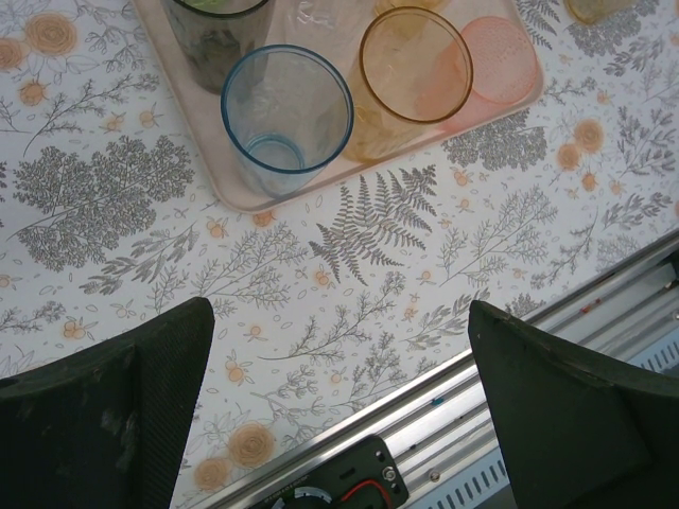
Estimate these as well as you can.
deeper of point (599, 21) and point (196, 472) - point (599, 21)
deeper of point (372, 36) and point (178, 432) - point (372, 36)
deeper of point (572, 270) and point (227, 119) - point (572, 270)
